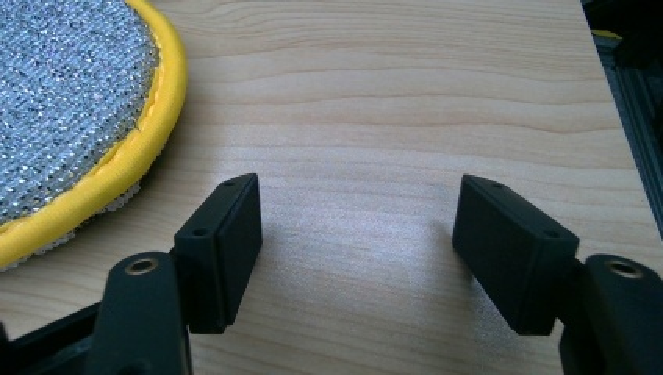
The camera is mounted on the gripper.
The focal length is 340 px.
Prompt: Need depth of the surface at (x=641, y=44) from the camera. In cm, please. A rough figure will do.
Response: Estimated at 86 centimeters.

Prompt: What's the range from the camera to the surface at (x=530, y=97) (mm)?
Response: 139 millimeters from the camera.

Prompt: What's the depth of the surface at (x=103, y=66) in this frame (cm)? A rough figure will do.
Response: Approximately 11 centimeters.

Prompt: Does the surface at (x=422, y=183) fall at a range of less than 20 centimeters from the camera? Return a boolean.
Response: True

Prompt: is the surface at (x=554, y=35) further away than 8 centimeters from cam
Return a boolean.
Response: True

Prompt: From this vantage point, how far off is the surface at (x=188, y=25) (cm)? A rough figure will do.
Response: Roughly 16 centimeters from the viewpoint.

